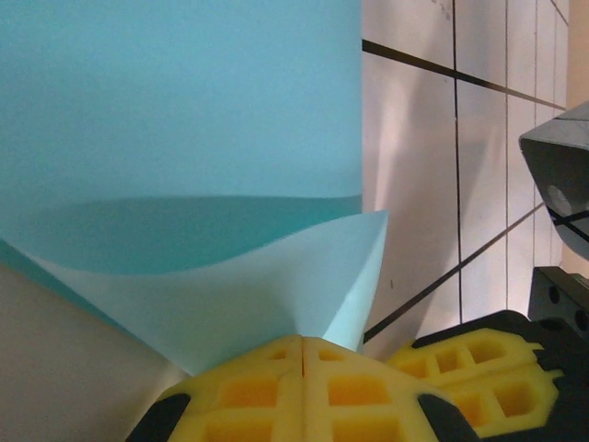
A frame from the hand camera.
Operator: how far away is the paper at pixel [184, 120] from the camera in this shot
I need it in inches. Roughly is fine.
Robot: 3 inches
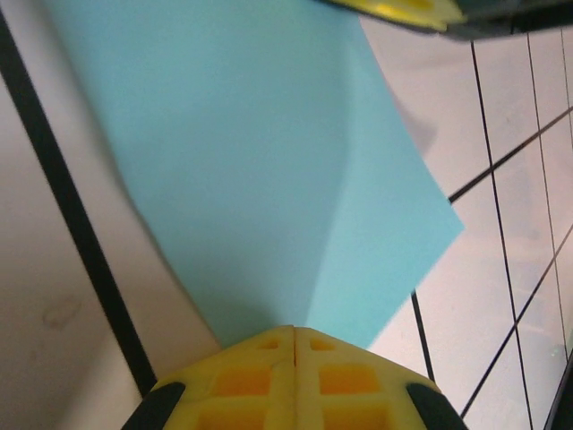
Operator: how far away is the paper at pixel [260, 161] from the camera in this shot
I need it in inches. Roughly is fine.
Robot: 4 inches
